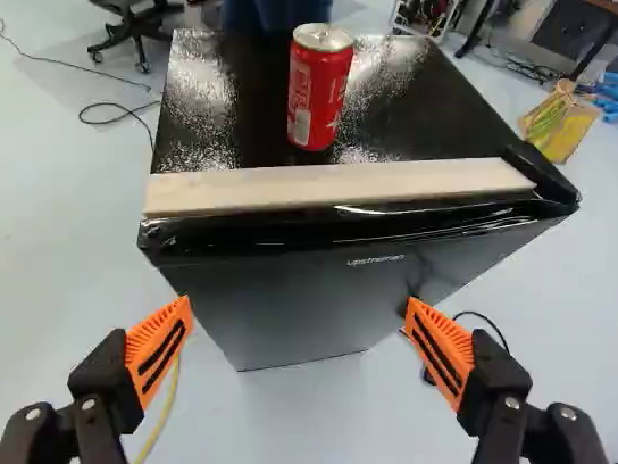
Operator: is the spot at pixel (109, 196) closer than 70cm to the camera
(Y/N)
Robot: N
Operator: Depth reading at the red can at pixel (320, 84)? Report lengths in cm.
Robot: 25.7
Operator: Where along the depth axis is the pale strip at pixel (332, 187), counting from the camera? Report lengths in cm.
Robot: 28.9
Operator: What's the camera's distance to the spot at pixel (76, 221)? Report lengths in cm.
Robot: 110.7
